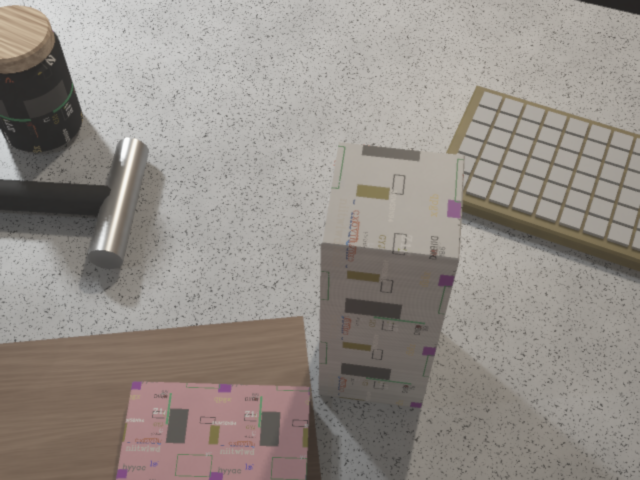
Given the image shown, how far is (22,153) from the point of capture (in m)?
0.731

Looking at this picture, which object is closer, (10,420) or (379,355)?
(379,355)

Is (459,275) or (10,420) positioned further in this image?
(459,275)

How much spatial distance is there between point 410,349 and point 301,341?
12.0 centimetres

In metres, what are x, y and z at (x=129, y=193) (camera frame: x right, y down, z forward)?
(-0.150, -0.037, 0.679)

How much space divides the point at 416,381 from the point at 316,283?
0.419ft

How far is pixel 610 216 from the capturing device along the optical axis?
2.234ft

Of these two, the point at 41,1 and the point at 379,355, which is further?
the point at 41,1

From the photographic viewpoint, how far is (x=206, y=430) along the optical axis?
573 mm

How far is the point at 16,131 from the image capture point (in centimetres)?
70.4

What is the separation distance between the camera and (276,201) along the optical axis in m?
0.704

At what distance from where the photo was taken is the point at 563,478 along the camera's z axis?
576 millimetres

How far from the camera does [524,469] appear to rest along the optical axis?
579 millimetres

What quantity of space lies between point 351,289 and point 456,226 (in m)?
0.070

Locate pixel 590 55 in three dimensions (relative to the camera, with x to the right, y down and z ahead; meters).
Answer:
(0.251, -0.171, 0.803)

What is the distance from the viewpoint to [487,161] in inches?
27.98

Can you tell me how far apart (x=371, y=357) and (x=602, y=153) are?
0.298 metres
